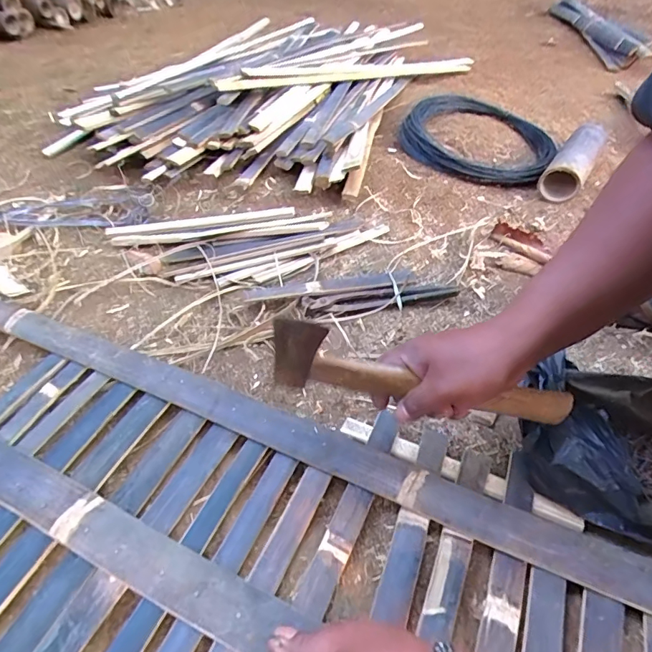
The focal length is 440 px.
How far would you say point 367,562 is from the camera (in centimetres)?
39.3

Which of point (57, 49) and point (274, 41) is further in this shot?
point (57, 49)

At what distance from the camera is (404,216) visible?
30.67 inches

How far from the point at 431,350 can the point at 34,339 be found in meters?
0.498

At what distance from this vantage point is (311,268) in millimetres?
668

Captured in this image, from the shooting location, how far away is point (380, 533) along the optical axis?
1.377ft

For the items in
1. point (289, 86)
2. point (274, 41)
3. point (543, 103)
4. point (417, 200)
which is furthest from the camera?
point (274, 41)

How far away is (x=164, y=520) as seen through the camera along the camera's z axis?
41.2 cm

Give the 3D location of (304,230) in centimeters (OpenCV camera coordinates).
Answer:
(-3.4, -15.4, 71.1)

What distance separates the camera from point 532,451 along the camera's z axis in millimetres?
433

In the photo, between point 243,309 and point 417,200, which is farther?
point 417,200

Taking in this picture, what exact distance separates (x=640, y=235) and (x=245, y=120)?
79.0 cm

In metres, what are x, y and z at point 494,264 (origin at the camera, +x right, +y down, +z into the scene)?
(0.257, -0.094, 0.677)

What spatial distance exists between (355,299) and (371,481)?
0.267 m

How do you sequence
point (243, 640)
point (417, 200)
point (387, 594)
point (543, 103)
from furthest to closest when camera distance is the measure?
point (543, 103)
point (417, 200)
point (387, 594)
point (243, 640)

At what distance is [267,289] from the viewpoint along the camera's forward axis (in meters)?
0.630

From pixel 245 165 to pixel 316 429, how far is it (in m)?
0.564

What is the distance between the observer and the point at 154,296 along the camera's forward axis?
25.43 inches

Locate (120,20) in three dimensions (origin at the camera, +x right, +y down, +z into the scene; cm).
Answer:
(-93.1, -138.2, 200.3)

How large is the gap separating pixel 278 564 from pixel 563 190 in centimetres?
74.9

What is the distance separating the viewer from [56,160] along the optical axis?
0.920 m

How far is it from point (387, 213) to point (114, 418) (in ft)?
1.752

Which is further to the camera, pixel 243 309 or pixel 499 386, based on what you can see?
pixel 243 309
